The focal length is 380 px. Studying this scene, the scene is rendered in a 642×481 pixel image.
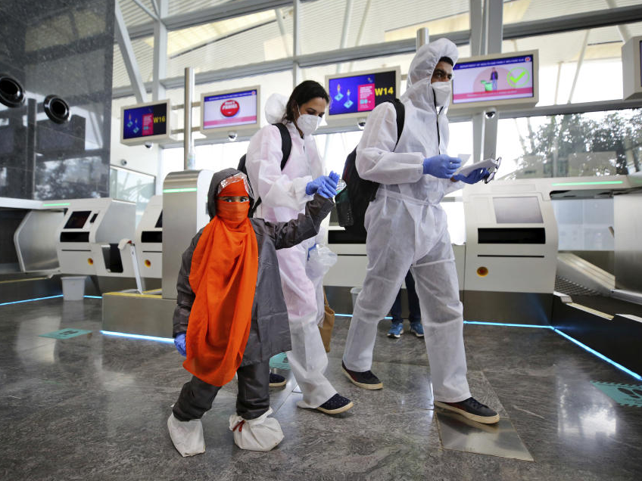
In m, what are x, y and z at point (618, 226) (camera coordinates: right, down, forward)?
(2.69, -0.12, 3.47)

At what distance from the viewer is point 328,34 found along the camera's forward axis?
626 cm

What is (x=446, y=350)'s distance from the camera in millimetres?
1695

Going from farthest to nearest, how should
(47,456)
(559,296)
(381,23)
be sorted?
(381,23), (559,296), (47,456)

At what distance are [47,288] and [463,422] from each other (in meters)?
5.25

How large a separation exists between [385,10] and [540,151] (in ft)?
11.0

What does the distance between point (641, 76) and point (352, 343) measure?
4.25 m

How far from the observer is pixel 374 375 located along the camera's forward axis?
2.05m

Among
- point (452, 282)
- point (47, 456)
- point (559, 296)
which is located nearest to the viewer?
point (47, 456)

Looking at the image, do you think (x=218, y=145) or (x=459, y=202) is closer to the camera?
(x=459, y=202)

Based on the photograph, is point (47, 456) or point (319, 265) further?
point (319, 265)

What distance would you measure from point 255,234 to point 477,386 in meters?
1.48

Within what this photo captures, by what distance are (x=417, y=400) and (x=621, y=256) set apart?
2.75m

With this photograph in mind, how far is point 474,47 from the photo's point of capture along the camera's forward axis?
5.31 metres

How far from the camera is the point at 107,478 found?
3.85 ft

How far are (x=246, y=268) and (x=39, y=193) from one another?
5814 millimetres

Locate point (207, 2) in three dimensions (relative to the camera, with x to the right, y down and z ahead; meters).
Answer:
(-2.11, -4.40, 6.96)

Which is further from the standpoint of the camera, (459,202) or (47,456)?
(459,202)

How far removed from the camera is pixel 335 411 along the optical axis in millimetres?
1644

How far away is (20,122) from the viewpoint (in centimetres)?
524

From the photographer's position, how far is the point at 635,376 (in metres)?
2.17

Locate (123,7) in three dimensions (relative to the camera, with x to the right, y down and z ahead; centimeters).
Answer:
(-385, -456, 730)

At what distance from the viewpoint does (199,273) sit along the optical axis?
1.34 m
